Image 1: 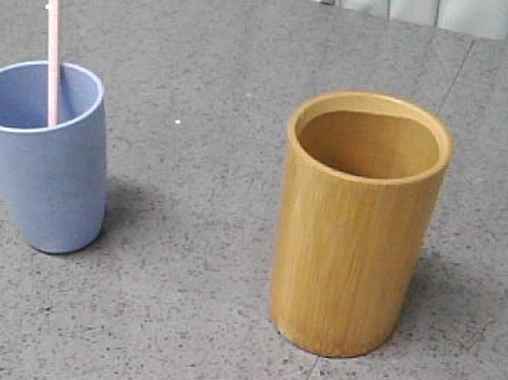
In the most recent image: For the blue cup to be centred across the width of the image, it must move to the right.
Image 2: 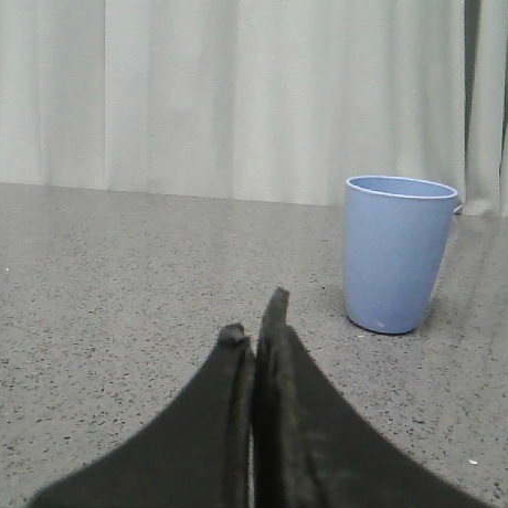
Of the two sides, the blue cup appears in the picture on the right.
